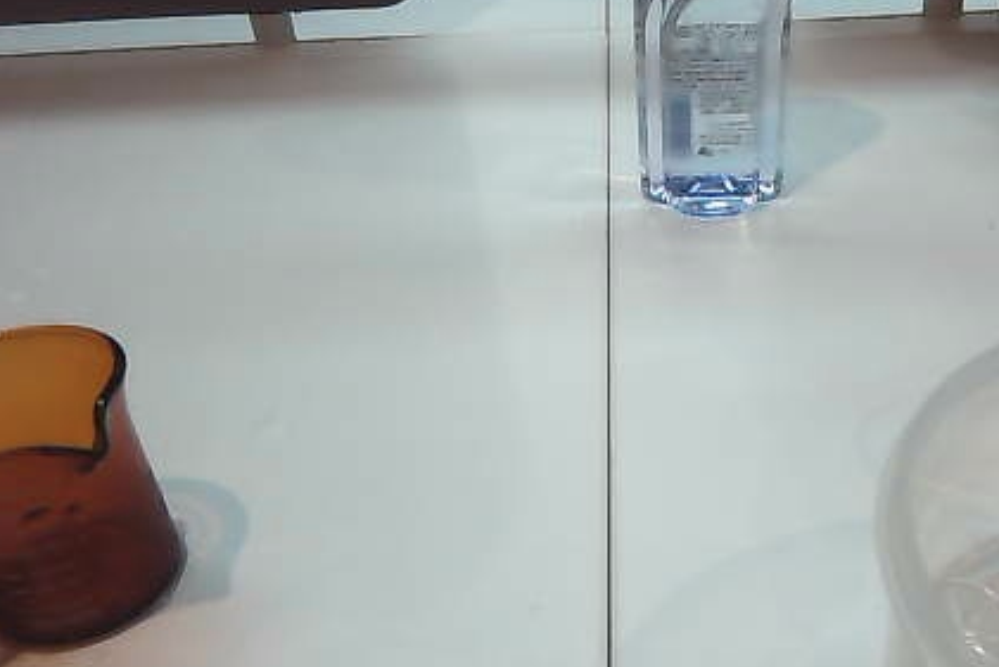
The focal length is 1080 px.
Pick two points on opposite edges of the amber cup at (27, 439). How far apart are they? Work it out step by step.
Actual size ≈ 8.1 cm
Edge pixels: (27, 326), (27, 649)
Apparent size = 649 - 326 = 323 px
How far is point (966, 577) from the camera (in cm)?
27.8
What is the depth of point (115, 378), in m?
0.258
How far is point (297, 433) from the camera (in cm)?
34.1
